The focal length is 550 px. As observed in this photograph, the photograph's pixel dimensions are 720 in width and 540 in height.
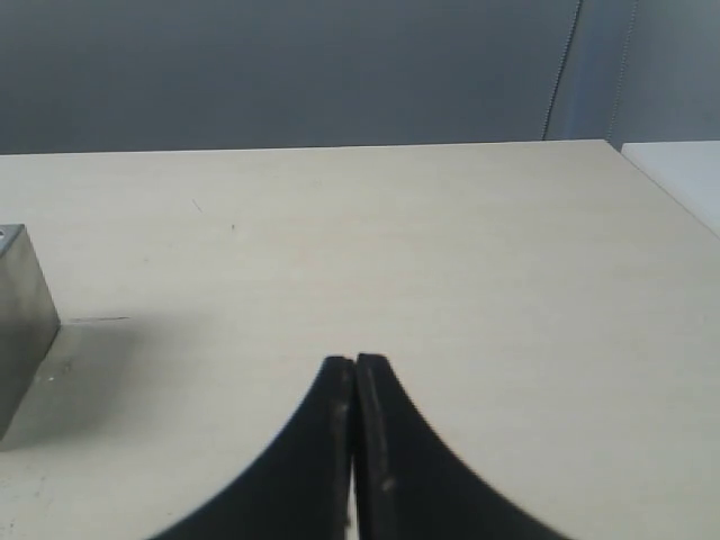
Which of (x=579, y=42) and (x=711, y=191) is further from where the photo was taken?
(x=579, y=42)

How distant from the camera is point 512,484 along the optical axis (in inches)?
11.91

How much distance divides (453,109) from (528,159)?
12.24 inches

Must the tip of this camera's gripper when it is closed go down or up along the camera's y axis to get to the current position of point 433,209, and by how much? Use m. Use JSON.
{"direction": "up", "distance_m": 0.068}

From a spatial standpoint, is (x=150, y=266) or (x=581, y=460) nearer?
(x=581, y=460)

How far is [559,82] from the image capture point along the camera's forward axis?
0.94 meters

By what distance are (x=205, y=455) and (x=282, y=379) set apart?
6.8cm

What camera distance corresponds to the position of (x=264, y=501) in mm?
67

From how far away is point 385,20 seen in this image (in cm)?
84.7

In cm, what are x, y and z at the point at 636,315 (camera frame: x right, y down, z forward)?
(20.9, 5.3, 42.0)

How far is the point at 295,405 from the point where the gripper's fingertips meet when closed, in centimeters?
23.8

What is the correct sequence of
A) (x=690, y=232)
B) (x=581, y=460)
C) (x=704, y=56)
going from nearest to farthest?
(x=581, y=460) < (x=690, y=232) < (x=704, y=56)

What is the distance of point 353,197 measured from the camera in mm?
568

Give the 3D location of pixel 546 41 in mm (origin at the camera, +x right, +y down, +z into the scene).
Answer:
(297, -324, 885)

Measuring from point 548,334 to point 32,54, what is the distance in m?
0.84

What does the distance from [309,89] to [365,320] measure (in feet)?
1.89

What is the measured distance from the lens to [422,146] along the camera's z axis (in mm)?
677

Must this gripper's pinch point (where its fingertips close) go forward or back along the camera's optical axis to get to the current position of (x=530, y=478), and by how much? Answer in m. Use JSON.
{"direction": "forward", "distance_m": 0.185}

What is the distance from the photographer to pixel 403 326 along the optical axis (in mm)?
407

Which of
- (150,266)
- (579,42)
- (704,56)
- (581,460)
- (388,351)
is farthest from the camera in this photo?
(579,42)

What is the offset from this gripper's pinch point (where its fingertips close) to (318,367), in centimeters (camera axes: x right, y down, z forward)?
(-2.6, 5.0, 25.2)

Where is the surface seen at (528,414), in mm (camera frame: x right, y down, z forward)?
(104, 104, 342)

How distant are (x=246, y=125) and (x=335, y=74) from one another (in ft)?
0.56

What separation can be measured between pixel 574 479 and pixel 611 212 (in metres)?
0.32

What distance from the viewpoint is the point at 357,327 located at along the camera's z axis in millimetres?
405

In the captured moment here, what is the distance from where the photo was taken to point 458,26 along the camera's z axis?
2.826ft

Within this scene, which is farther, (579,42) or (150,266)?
(579,42)
